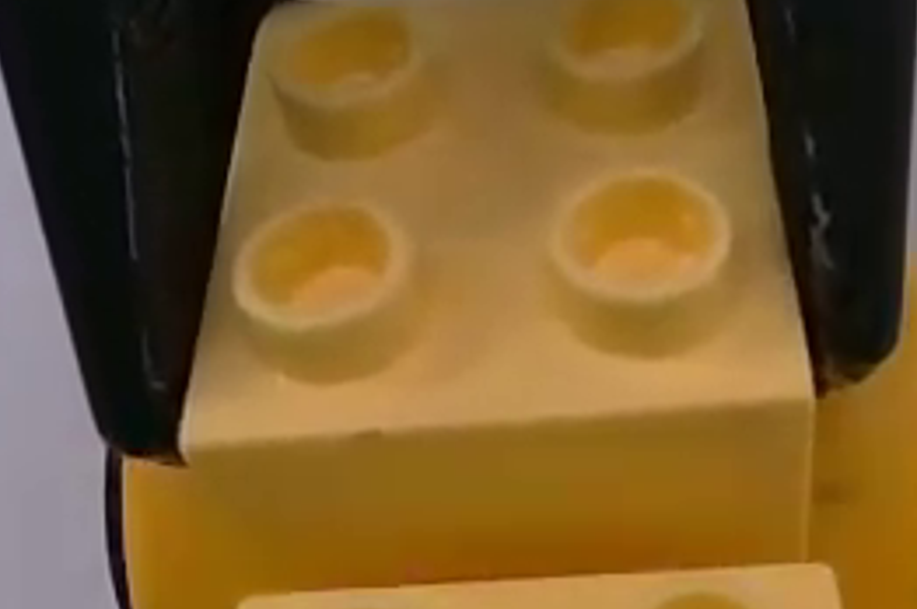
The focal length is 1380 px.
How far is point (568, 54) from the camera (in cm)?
8.8
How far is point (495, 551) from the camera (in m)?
0.076
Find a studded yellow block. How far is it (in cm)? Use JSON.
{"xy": [502, 351], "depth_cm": 7.4}
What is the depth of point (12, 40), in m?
0.072
